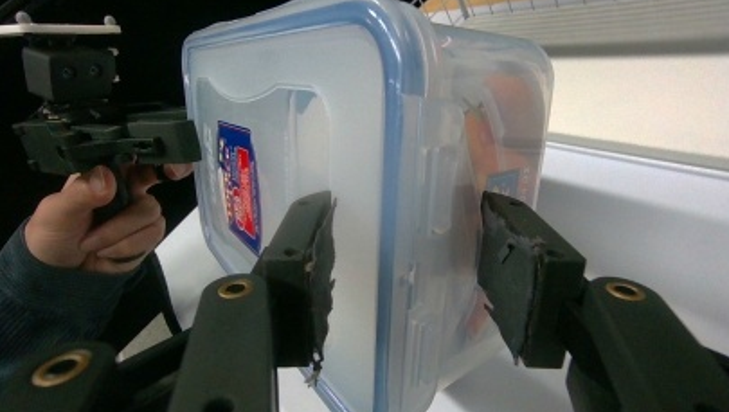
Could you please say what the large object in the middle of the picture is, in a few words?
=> A clear plastic storage container
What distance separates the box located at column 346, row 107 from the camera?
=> 9.5 cm
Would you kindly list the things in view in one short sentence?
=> There is a plastic container with a lid, a hand holding a black gripper device, the black jaws of another gripper, and a white surface.
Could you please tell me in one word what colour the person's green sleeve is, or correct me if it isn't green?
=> Blue
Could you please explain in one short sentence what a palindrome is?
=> A palindrome is a word or phrase that reads the same forwards and backwards, such as "level".
